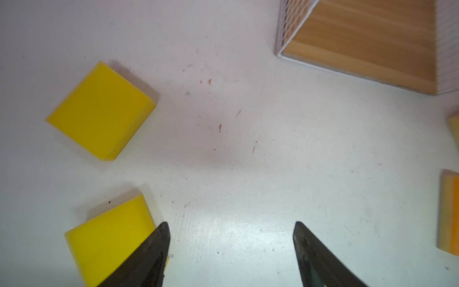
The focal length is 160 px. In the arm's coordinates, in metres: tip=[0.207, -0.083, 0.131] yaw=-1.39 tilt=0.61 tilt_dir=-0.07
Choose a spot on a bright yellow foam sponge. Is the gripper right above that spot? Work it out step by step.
Bright yellow foam sponge: pixel (102, 113)
Going straight down, the gripper lands at: (213, 193)
Error right in the picture ≈ -0.128 m
Error up in the picture ≈ 0.091 m
Picture right, in the arm's axes = (cos(yaw), sin(yaw)) = (cos(-1.39), sin(-1.39)) = (0.180, -0.984)
Picture up, in the arm's axes = (-sin(yaw), cos(yaw)) = (0.984, 0.180)
Move = error right * picture right + error up * picture up = -0.128 * (0.180, -0.984) + 0.091 * (0.984, 0.180) = (0.067, 0.142) m
Goal = tip + move = (0.207, -0.083) + (0.067, 0.142) = (0.274, 0.059) m
Distance to move = sqrt(0.067^2 + 0.142^2) = 0.157 m
Lined up (within 0.02 m)? 0.157 >= 0.02, so no
